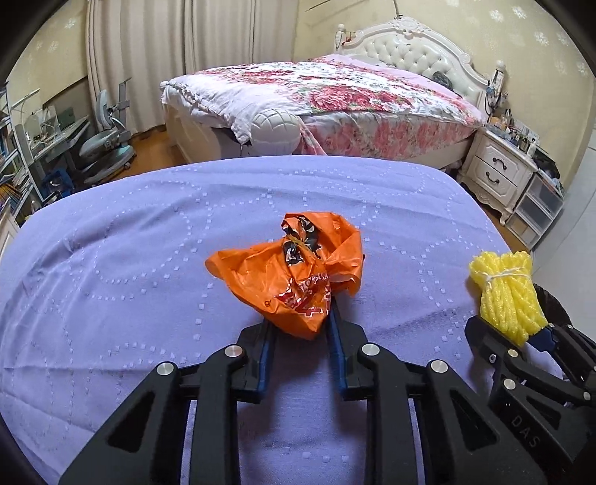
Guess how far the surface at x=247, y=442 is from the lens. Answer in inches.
Depth: 3.1 inches.
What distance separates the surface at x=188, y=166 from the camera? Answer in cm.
Approximately 22.4 centimetres.
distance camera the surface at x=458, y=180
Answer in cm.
141.6 centimetres.
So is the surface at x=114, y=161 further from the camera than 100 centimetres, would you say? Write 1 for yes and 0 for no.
1
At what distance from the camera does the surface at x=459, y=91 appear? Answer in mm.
Around 1220 millimetres.
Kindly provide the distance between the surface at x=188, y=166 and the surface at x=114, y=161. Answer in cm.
Roughly 198.8 centimetres.
